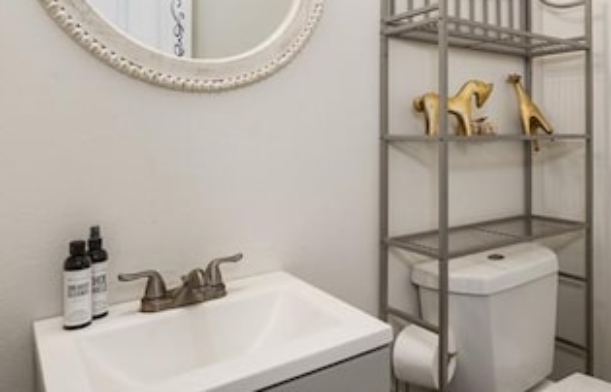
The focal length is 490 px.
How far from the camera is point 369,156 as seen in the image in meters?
1.28

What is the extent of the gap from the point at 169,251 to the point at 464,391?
2.61 feet

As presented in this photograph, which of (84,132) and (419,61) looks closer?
(84,132)

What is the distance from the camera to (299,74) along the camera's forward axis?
1170 mm

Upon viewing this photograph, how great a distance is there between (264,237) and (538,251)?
76 centimetres

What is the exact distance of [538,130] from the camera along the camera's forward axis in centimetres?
139

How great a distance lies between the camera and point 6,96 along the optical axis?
38.0 inches

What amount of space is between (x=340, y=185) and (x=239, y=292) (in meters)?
0.35

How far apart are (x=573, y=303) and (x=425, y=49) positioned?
978 millimetres

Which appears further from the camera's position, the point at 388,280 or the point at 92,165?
the point at 388,280

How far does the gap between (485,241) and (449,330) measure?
281mm

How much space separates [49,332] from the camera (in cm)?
98

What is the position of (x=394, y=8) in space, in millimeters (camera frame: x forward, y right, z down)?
(1257, 244, -506)

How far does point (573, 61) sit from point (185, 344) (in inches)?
52.9

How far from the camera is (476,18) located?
1.42 m

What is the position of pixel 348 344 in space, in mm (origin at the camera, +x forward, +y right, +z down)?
(815, 79, 231)

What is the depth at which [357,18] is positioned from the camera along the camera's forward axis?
1.22 meters

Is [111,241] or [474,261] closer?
[111,241]

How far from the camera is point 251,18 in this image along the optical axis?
1108mm

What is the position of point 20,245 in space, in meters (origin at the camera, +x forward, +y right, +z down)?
(1.01, -0.47, 0.07)

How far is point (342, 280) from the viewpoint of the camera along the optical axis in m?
1.29
